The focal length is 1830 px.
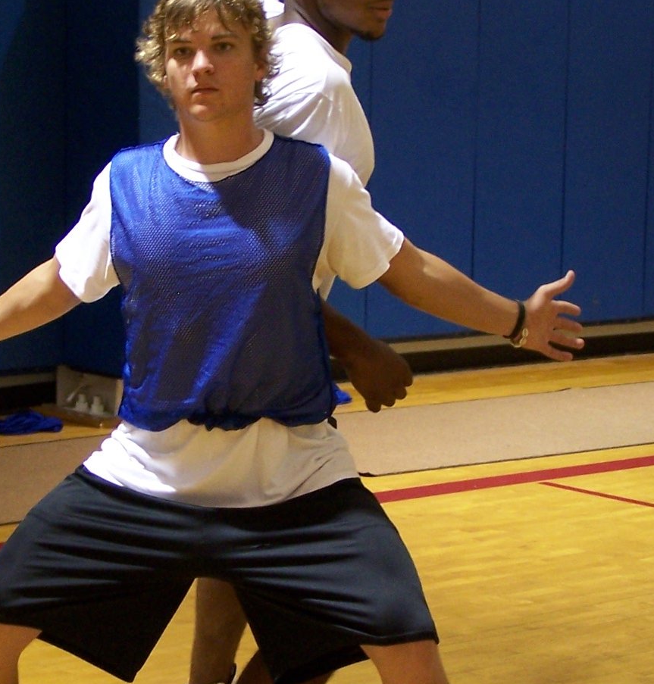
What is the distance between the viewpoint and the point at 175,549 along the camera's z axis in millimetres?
3011

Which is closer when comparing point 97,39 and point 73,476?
point 73,476

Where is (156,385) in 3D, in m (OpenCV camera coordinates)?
(-0.28, 0.07, 3.05)

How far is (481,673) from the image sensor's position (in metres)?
4.53

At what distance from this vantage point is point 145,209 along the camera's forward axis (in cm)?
304

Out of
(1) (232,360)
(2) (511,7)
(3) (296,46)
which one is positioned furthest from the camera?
(2) (511,7)

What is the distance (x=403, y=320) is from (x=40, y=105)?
7.16 feet

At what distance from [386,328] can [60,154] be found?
1.90 m

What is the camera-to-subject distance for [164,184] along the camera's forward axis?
3.05 m

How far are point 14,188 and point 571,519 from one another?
3022 millimetres

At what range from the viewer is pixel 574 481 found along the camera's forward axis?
6.82 m

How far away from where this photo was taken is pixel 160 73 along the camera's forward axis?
315 centimetres

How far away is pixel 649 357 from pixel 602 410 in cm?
190

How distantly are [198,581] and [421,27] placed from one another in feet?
18.1

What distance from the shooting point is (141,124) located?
24.8 feet

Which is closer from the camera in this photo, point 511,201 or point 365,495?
point 365,495

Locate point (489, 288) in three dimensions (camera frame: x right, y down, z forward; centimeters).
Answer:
(85, -28, 968)

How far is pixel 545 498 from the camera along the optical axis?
6.51 metres

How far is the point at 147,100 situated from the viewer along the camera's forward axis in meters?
7.57

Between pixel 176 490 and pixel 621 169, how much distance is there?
7.16 metres

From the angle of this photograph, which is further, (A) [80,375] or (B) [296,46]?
(A) [80,375]

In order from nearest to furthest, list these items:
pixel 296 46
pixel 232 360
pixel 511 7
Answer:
pixel 232 360 < pixel 296 46 < pixel 511 7

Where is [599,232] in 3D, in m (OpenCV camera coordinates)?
(1.45, -0.58, 9.84)
